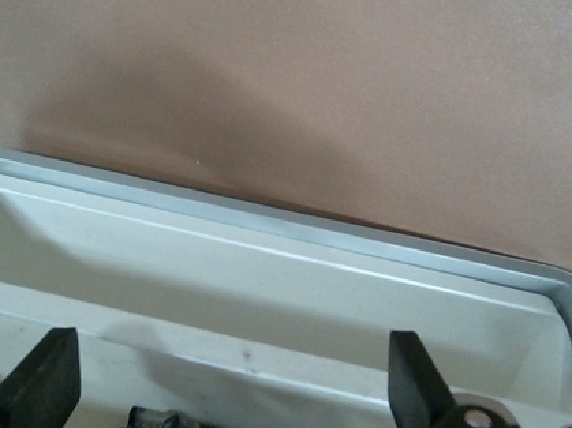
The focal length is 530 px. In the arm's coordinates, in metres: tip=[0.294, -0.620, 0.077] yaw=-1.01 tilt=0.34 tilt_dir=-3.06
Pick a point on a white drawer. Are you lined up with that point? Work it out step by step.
White drawer: pixel (236, 278)
Spot straight below the gripper: (234, 360)
Gap right in the image ≈ -0.013 m
Gap up in the image ≈ -0.011 m (as if seen from straight overhead; perspective puts the point's pixel above the landing spot)
Image right, in the arm's axes = (cos(yaw), sin(yaw)) = (cos(-1.01), sin(-1.01)) = (0.532, -0.847)
Image up, in the arm's axes = (-sin(yaw), cos(yaw)) = (0.847, 0.532)
Move = gap right × image right + gap up × image up = -0.013 × (0.532, -0.847) + (-0.011) × (0.847, 0.532) = (-0.016, 0.005) m
Goal = tip + move = (0.294, -0.620) + (-0.016, 0.005) = (0.278, -0.615) m
Distance to move = √((-0.016)² + 0.005²) = 0.017 m
Lined up (within 0.02 m)? 0.017 < 0.02, so yes
